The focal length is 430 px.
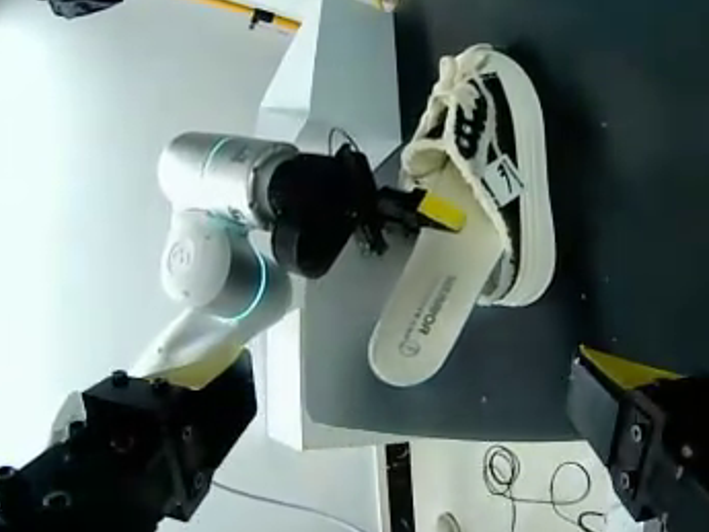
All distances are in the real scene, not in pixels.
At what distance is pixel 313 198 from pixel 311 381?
0.520 metres

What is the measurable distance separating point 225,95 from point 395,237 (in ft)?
5.207

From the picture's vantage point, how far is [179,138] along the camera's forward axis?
518 millimetres

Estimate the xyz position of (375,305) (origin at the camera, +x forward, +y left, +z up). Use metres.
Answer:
(0.606, -0.028, -0.055)

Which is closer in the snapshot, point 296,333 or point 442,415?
point 442,415

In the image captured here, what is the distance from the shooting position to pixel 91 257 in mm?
1418

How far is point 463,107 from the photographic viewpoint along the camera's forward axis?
33.6cm

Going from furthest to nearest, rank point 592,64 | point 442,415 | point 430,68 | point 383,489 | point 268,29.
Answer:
point 268,29 > point 383,489 > point 430,68 > point 442,415 > point 592,64

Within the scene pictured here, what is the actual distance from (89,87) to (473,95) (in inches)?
72.99

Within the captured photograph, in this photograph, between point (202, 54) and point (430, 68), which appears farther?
point (202, 54)

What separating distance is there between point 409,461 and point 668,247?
177.9 cm

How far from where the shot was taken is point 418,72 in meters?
0.569

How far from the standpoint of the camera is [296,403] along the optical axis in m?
1.283

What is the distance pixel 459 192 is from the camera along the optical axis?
35.5 centimetres

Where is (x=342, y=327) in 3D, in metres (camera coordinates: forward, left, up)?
(0.701, 0.021, -0.100)

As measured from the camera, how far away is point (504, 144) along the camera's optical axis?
33.1cm

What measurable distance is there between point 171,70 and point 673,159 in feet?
6.615

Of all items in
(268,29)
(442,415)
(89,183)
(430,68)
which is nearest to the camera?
(442,415)

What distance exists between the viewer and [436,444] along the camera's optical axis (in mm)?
1631

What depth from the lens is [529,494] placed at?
116.6 centimetres

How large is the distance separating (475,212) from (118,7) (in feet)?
7.377

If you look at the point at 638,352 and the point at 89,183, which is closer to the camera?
the point at 638,352

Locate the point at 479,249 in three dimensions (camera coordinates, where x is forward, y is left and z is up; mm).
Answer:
(325, -96, 12)
